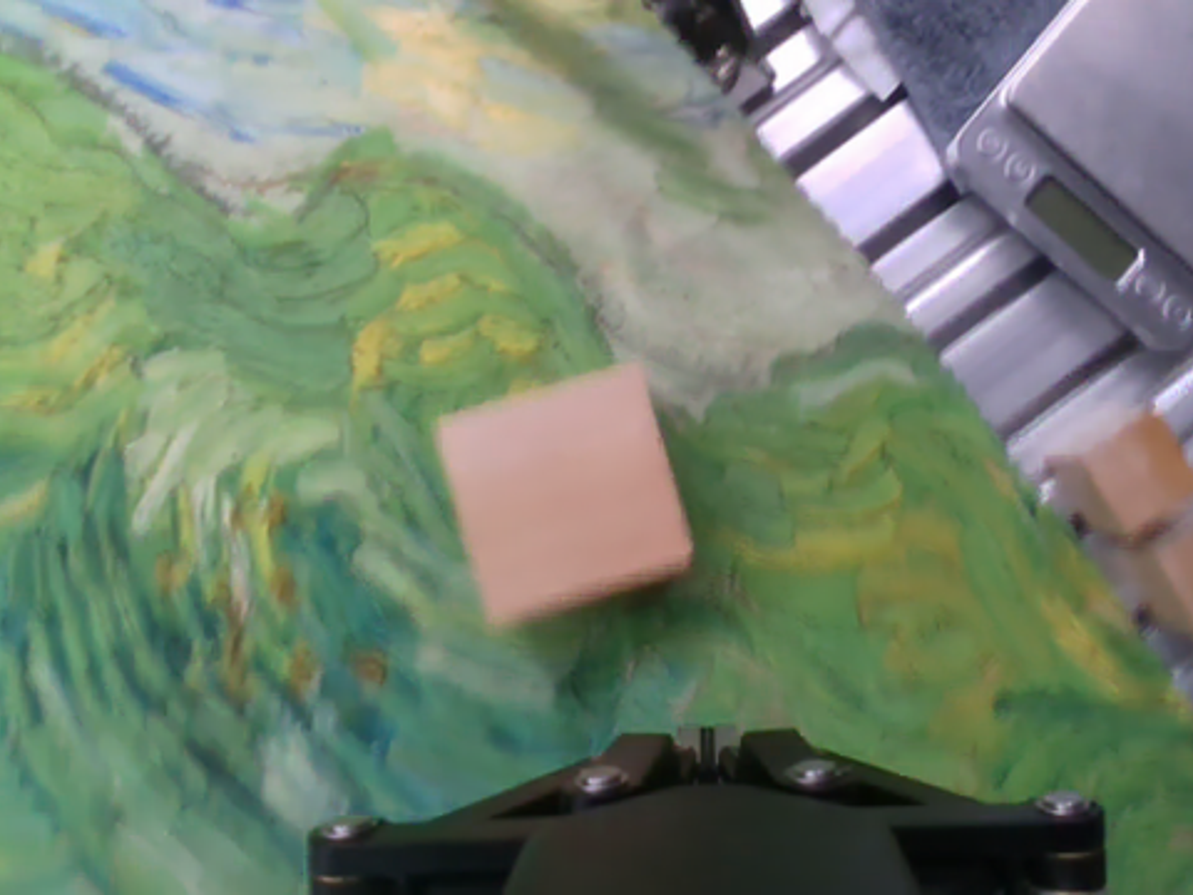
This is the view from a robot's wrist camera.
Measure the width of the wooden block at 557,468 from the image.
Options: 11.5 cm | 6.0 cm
6.0 cm
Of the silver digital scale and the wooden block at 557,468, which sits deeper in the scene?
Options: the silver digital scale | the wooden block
the silver digital scale
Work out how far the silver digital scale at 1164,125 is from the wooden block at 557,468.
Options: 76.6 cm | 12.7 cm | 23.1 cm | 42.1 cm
23.1 cm
